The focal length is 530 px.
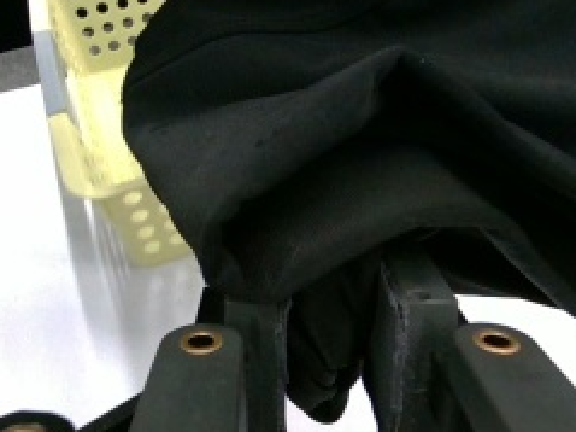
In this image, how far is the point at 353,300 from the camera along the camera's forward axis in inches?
3.53

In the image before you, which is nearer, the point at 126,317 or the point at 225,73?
the point at 225,73

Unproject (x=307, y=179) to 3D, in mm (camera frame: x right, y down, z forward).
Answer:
(3, -6, 86)

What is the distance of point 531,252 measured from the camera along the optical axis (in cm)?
8.9

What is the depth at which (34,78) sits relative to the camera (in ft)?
4.620

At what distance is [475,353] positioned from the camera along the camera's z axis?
6.7 centimetres

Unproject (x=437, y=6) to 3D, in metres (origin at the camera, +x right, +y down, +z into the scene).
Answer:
(0.029, -0.041, 0.103)

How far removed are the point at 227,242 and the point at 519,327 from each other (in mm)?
247

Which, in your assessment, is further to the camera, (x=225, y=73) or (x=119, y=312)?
(x=119, y=312)

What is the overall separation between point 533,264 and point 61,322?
266 mm

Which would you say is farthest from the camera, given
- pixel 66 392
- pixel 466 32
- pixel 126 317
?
pixel 126 317

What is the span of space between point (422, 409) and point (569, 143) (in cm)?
5.1

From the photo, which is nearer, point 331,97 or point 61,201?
point 331,97

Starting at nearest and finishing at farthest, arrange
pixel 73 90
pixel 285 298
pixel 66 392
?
pixel 285 298 → pixel 66 392 → pixel 73 90

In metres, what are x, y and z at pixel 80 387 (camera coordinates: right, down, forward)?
(-0.107, 0.089, 0.266)

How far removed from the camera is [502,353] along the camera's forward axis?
0.220 ft

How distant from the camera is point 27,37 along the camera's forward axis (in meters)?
1.280

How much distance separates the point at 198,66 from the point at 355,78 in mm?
41

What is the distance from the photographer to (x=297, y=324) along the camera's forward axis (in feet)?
0.293

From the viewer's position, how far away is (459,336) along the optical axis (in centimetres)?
7.1

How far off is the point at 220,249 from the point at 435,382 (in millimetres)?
38

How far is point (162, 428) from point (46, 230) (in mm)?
307

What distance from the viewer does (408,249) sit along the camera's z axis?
89 millimetres
